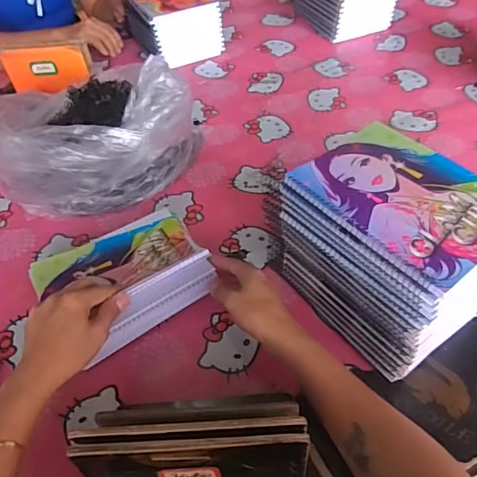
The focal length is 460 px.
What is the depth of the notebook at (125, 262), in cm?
60.2
